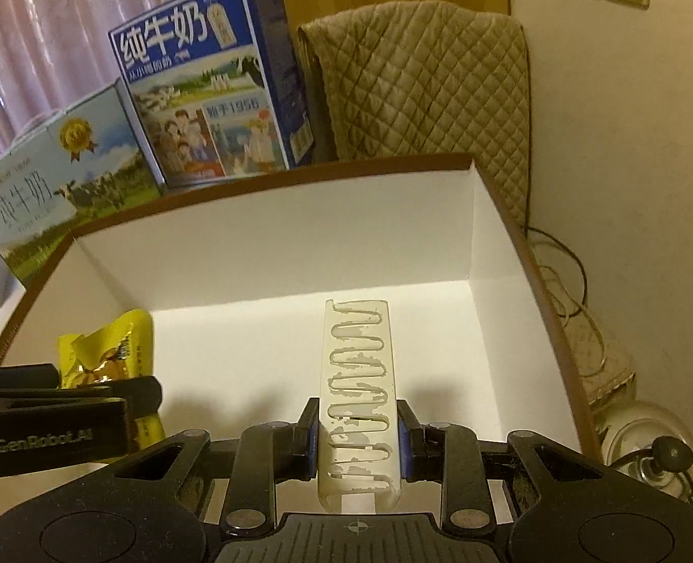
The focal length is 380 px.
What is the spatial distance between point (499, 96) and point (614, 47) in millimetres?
246

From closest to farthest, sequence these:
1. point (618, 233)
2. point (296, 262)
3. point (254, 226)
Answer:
1. point (254, 226)
2. point (296, 262)
3. point (618, 233)

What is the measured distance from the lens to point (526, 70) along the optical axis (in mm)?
590

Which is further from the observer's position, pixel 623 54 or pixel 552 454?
pixel 623 54

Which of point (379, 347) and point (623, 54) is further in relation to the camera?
point (623, 54)

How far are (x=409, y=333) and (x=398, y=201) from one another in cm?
9.8

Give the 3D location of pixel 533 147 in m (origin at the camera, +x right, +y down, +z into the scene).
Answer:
(0.380, -0.284, 0.690)

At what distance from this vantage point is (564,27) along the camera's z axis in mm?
465

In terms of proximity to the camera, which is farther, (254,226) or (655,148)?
(655,148)

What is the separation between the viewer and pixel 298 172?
251 millimetres

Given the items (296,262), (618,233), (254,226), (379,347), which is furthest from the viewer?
(618,233)

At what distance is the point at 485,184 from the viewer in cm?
21.7

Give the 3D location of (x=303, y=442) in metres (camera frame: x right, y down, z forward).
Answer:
(-0.012, 0.042, 0.095)

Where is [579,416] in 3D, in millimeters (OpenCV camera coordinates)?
(79, 44, 106)

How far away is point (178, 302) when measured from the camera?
13.31 inches

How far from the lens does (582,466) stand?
63 mm

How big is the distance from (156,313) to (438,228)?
27.4 cm

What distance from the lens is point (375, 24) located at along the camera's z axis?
0.488 meters

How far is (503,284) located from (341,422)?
134mm

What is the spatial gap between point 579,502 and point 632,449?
0.380 metres

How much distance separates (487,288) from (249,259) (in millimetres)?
181

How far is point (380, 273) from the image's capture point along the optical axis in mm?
306

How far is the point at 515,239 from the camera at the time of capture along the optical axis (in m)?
0.176
